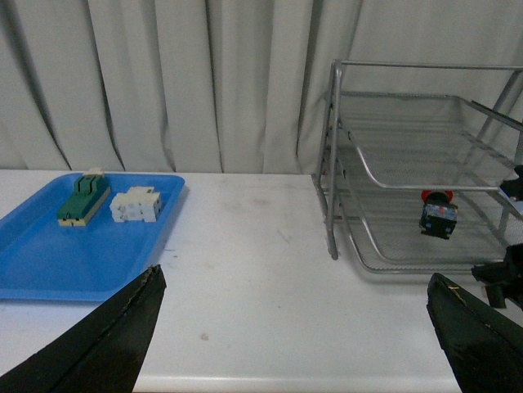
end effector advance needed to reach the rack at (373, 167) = 0.28 m
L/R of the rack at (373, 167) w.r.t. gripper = right
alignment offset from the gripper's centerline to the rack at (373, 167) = right 0.12 m; down 0.09 m
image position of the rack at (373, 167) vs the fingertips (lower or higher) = higher
